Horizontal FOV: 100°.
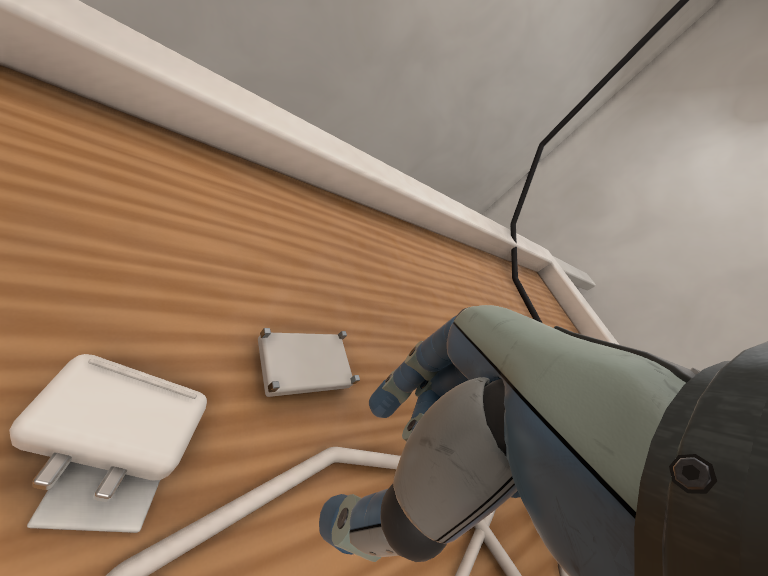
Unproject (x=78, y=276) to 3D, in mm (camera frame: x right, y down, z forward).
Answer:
(-221, -8, 232)

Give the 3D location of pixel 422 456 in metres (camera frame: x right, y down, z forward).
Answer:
(0.009, 0.040, 0.075)

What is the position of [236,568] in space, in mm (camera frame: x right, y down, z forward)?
(-89, 169, 193)

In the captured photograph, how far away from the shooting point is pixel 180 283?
10.89 inches

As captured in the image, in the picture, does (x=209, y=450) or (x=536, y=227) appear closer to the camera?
(x=209, y=450)

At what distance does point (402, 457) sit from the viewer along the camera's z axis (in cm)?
8.3

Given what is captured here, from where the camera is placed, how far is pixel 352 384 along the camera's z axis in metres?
0.307

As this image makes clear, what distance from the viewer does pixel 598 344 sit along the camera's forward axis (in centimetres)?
7.0

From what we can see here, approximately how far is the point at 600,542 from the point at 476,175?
7.951 feet

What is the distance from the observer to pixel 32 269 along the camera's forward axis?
0.712 feet

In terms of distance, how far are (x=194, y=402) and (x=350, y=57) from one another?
5.222ft

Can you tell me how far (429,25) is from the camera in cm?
137.9

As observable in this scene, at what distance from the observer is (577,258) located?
6.804 feet

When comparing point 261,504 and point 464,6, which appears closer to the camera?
point 261,504

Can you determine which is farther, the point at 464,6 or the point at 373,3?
the point at 464,6

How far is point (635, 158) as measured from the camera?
1.912 m

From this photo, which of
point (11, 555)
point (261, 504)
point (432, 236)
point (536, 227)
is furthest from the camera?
point (536, 227)

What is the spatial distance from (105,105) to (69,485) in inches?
14.33

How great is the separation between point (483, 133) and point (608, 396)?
220.7 centimetres

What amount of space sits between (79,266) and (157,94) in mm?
219

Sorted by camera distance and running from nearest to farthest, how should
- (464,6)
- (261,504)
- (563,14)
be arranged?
(261,504) < (464,6) < (563,14)

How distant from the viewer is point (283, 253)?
37.8cm

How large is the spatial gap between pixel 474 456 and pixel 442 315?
0.464 meters
